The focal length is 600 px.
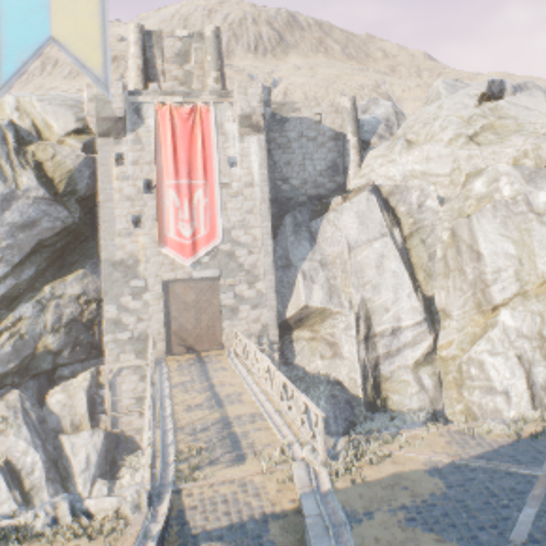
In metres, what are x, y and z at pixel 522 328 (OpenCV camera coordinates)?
(11.87, 2.48, 28.07)

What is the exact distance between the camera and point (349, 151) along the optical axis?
37.6 metres

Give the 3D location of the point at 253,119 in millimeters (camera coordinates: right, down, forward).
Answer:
(-1012, -8852, 33511)

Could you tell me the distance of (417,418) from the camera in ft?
99.3

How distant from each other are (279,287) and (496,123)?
16.9 meters

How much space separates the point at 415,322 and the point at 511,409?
6.97m

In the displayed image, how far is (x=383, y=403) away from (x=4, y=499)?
17.9 meters

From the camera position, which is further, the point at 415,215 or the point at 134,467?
the point at 415,215

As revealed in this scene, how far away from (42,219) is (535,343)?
25.5 m

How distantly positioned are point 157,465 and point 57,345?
59.5ft

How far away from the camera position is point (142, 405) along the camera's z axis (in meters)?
33.7

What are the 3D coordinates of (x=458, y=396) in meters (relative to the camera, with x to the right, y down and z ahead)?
(9.46, 5.96, 30.78)

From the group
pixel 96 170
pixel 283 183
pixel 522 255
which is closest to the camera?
pixel 522 255

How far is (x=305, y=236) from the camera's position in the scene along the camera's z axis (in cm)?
3666

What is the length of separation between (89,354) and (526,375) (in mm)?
22321

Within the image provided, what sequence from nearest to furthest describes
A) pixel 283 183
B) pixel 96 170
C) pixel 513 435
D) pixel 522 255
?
pixel 513 435, pixel 522 255, pixel 96 170, pixel 283 183

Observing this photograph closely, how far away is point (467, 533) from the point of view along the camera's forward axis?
1215cm

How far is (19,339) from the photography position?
32.7m

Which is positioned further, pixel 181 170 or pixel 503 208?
pixel 181 170

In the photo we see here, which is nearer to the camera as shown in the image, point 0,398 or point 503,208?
point 503,208

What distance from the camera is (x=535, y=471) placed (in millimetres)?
14356

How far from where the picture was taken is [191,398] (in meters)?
24.4

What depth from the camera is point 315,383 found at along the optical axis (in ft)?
111
